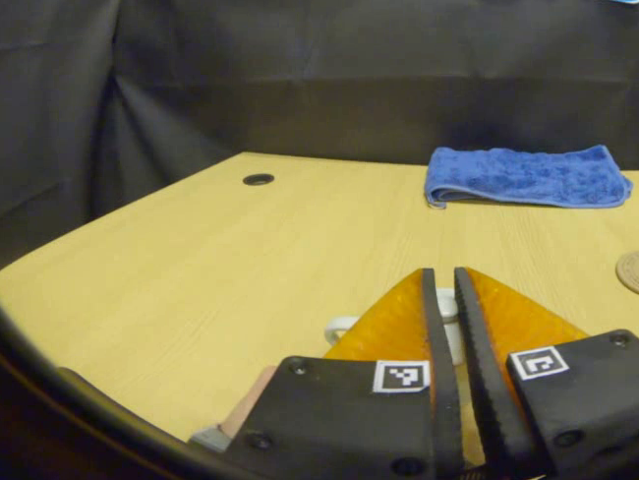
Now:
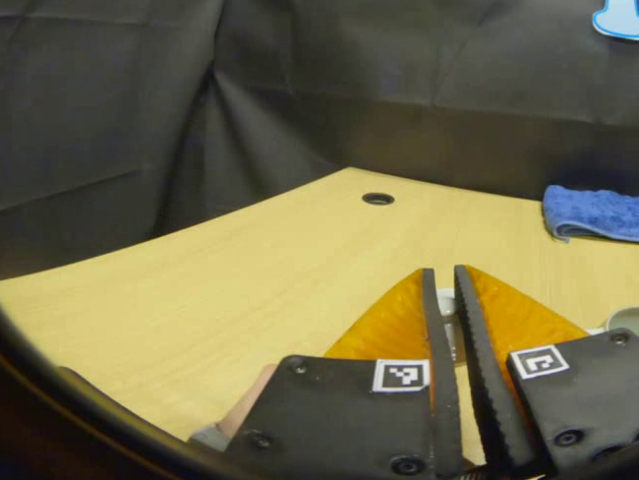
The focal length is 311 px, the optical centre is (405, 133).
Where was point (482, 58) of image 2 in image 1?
[346, 27]
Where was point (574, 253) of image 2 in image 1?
[451, 220]
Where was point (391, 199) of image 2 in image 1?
[271, 178]
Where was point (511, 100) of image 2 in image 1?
[380, 66]
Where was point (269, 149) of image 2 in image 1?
[172, 146]
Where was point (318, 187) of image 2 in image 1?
[202, 175]
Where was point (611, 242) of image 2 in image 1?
[497, 205]
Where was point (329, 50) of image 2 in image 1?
[207, 41]
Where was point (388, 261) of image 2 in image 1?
[246, 238]
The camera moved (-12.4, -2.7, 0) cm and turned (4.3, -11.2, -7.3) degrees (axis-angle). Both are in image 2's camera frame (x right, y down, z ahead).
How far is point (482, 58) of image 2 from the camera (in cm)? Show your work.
Same point in image 1: (346, 27)
Lens distortion: too large to triangulate
Depth: about 58.1 cm
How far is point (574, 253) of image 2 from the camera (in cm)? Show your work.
Same point in image 1: (451, 220)
Lens distortion: too large to triangulate
Depth: about 36.5 cm
